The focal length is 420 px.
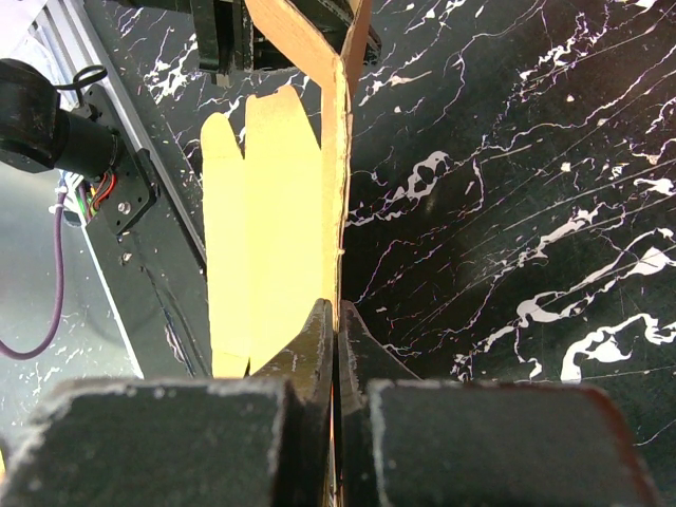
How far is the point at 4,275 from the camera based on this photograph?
0.566m

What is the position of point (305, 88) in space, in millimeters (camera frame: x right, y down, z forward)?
(-34, -157, 380)

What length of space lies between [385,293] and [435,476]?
11.74 inches

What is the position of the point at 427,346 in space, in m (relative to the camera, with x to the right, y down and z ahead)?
(0.063, 0.066, 0.308)

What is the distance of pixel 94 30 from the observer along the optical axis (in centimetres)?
54.0

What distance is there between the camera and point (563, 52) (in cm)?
28.9

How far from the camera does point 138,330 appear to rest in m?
0.434

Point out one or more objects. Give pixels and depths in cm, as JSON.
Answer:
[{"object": "cardboard", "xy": [269, 211], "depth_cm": 34.2}]

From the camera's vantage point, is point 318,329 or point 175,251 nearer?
point 318,329

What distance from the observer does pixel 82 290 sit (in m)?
0.483

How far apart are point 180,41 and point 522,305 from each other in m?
0.452

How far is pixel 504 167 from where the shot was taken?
29.8 centimetres

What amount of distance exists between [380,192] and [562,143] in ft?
0.442

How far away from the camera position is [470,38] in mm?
320

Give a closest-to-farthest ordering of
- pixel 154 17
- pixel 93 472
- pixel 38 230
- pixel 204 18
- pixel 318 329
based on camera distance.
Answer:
pixel 93 472 < pixel 318 329 < pixel 204 18 < pixel 154 17 < pixel 38 230

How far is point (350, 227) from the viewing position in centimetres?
34.6

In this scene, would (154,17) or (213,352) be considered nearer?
(213,352)

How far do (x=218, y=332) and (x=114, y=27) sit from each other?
1.390ft
